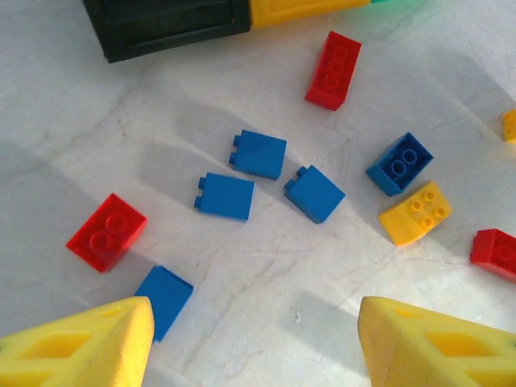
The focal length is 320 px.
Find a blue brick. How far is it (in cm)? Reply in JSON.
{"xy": [164, 297], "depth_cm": 20.8}
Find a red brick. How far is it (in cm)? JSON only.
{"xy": [106, 231], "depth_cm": 22.1}
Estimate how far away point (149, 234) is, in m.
0.246
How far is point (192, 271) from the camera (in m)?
0.245
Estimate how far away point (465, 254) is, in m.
0.284
